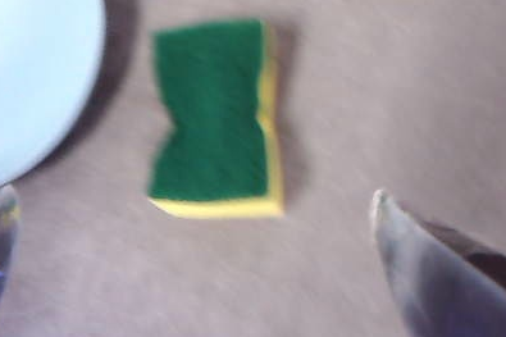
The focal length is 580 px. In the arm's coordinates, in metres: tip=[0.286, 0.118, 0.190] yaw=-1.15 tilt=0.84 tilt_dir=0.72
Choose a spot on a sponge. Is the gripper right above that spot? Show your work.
Sponge: at (218, 160)
Going straight down, the gripper lands at: (306, 290)
Gap right in the picture ≈ -0.036 m
Gap up in the picture ≈ 0.059 m
Picture right, in the arm's axes = (cos(yaw), sin(yaw)) = (cos(-1.15), sin(-1.15)) = (0.408, -0.913)
Picture up, in the arm's axes = (-sin(yaw), cos(yaw)) = (0.913, 0.408)
Move = gap right · picture right + gap up · picture up = -0.036 · (0.408, -0.913) + 0.059 · (0.913, 0.408) = (0.039, 0.057) m
Goal = tip + move = (0.286, 0.118) + (0.039, 0.057) = (0.325, 0.175) m
Distance to move = √(0.039² + 0.057²) = 0.069 m
Lined up (within 0.02 m)? 0.069 ≥ 0.02, so no
